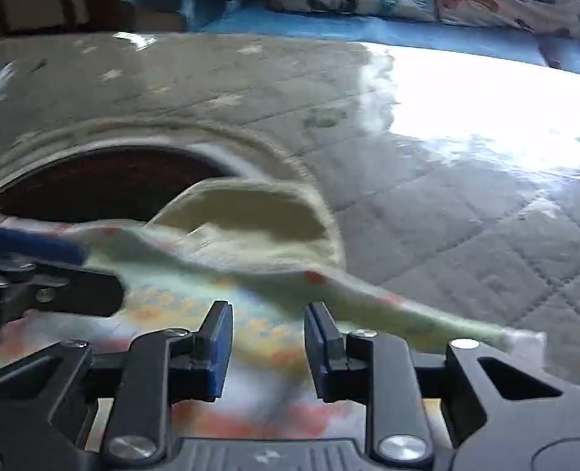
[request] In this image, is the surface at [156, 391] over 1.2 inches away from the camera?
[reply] yes
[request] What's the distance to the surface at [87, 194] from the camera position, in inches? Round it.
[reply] 12 inches.
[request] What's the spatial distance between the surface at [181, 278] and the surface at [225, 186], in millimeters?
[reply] I get 72 millimeters.
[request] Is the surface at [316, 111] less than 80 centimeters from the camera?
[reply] yes
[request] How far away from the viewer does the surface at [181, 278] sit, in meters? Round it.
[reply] The surface at [181, 278] sits about 0.21 meters away.
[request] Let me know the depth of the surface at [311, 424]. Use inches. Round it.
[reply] About 6 inches.
